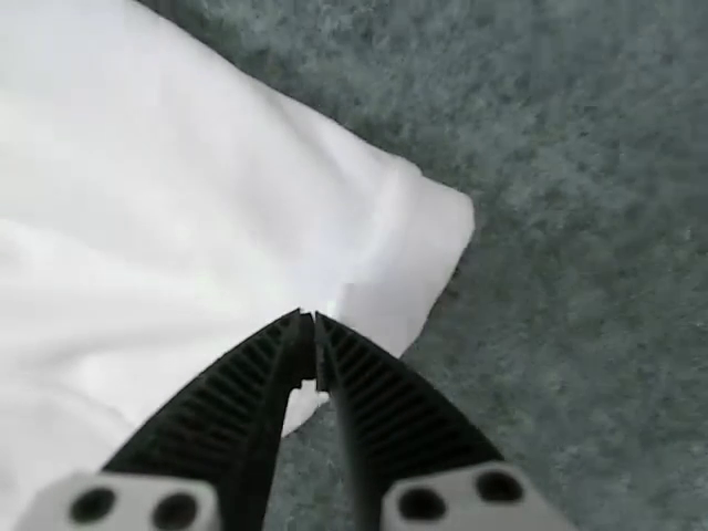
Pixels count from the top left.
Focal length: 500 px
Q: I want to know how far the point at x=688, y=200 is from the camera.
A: Approx. 13.7 cm
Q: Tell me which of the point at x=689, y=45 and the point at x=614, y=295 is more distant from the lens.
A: The point at x=614, y=295
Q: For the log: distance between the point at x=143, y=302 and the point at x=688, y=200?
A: Approx. 15.6 cm
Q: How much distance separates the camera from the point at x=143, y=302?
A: Approx. 14.9 cm
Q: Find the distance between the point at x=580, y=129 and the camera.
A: Approx. 12.9 cm
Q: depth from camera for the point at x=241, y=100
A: Approx. 12.8 cm
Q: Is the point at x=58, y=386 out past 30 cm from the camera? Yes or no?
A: No
